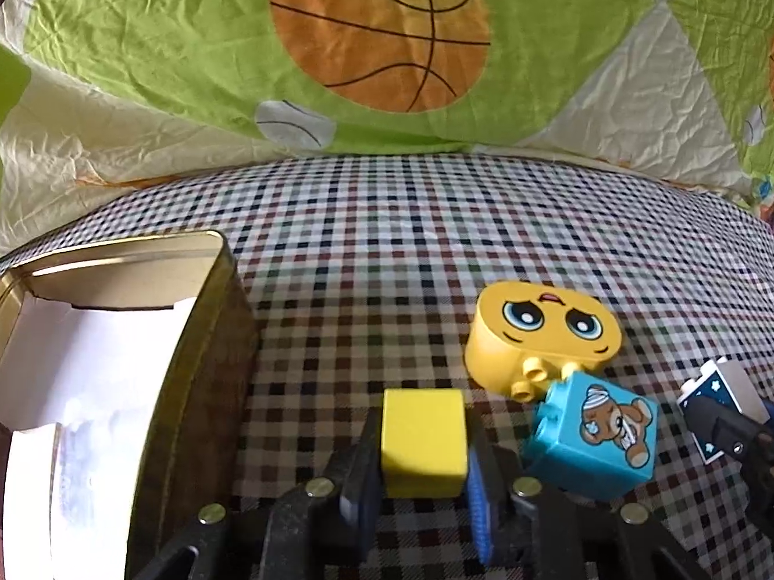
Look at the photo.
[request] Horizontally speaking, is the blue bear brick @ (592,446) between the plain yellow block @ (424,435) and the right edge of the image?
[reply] yes
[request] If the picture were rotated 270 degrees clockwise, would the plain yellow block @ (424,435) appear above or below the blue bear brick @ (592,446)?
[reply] below
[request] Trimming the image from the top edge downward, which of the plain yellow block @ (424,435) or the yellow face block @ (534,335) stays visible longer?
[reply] the plain yellow block
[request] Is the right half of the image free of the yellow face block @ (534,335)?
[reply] no
